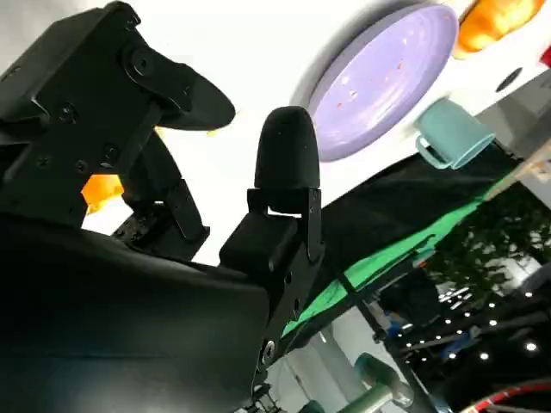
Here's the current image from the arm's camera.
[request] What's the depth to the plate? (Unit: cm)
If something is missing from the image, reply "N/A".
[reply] 37.3 centimeters
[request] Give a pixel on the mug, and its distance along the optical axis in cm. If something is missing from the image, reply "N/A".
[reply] column 452, row 132, 52.3 centimeters
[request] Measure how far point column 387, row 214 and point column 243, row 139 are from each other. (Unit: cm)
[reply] 77.6 centimeters
